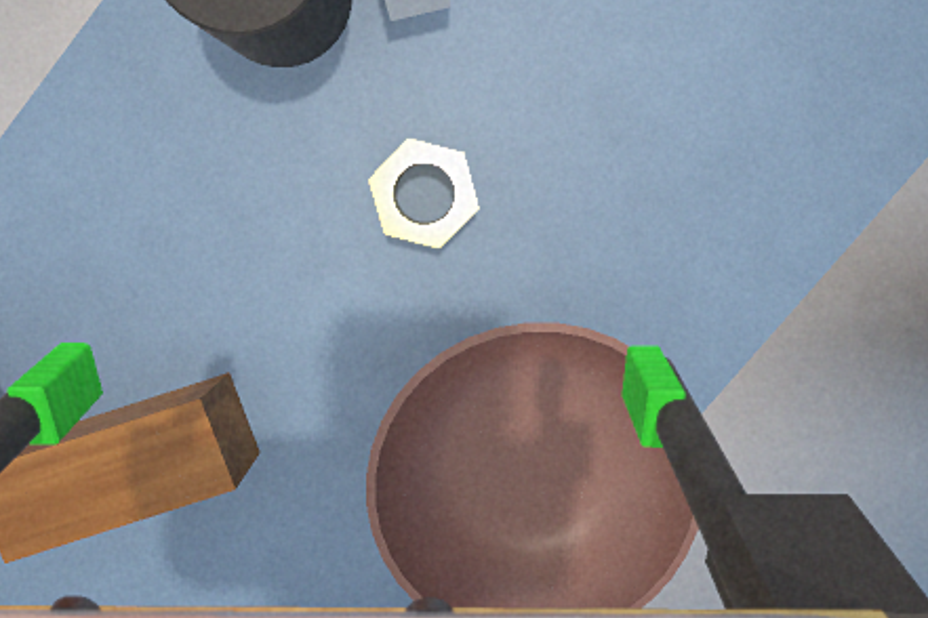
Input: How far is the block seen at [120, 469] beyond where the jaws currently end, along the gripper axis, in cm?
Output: 5.3 cm.
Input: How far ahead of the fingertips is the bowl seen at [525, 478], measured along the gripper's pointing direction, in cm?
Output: 7.6 cm.
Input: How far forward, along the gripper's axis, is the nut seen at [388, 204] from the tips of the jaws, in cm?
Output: 9.0 cm.
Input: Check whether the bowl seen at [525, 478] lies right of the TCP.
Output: Yes.
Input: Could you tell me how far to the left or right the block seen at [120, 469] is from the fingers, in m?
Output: 0.089 m to the left.
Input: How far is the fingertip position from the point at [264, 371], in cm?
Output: 11.7 cm.
